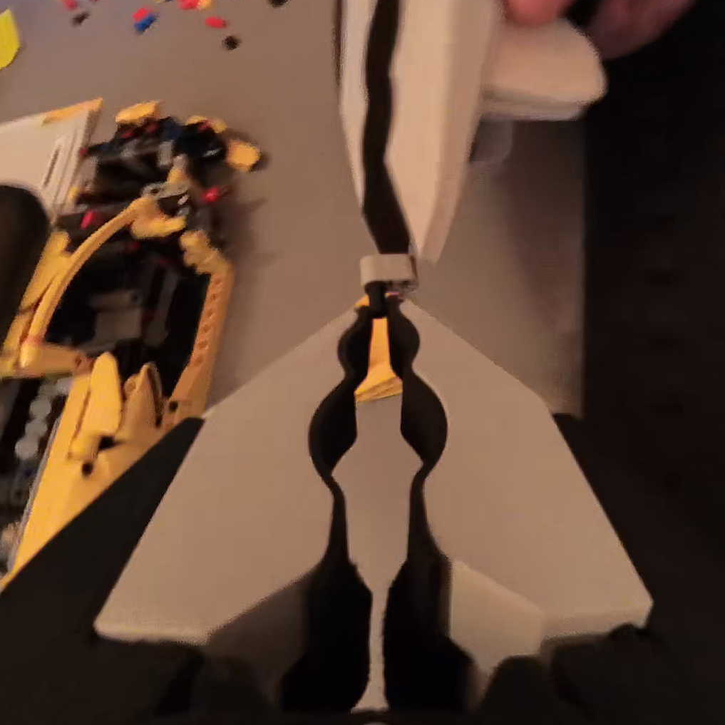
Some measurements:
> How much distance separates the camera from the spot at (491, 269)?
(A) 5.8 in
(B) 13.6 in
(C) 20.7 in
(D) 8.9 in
D
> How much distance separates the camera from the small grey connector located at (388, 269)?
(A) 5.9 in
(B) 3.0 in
A
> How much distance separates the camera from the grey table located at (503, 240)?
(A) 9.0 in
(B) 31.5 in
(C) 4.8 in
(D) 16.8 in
A
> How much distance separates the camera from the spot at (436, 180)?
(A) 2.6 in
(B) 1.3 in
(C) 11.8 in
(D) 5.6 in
D
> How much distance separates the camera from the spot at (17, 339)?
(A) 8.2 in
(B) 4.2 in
A
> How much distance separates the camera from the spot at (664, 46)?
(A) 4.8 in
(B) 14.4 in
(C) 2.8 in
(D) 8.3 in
D
